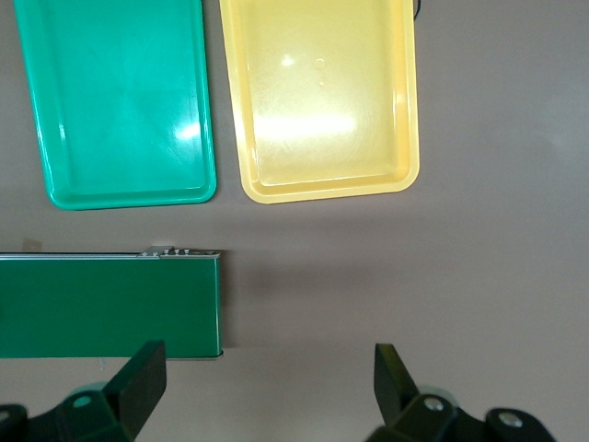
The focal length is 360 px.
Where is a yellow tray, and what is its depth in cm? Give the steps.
Location: (322, 69)
Edges: (233, 102), (415, 94)
Span in the image = √((415 − 233)² + (102 − 94)²) = 182 px
Physical span ≈ 26.3 cm
Depth = focal length × physical span ÷ span in the image = 360 × 26.3 ÷ 182 = 52.0 cm
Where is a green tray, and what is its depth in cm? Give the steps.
Location: (117, 66)
Edges: (33, 107), (207, 93)
Span in the image = √((207 − 33)² + (107 − 93)²) = 175 px
Physical span ≈ 24.9 cm
Depth = focal length × physical span ÷ span in the image = 360 × 24.9 ÷ 175 = 51.2 cm
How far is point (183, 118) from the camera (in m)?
0.534
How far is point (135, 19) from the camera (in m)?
0.511
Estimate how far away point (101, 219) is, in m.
0.556
